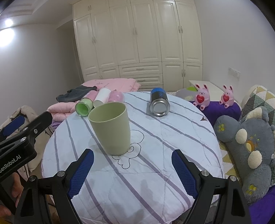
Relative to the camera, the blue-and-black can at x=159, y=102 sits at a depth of 339 millimeters.
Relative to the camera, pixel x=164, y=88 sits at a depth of 2077 millimeters.
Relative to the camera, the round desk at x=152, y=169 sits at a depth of 196 millimeters.
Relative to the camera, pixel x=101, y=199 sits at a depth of 144 millimeters.
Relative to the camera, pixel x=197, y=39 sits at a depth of 1502 millimeters.
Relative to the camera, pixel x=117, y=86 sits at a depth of 1326 millimeters.
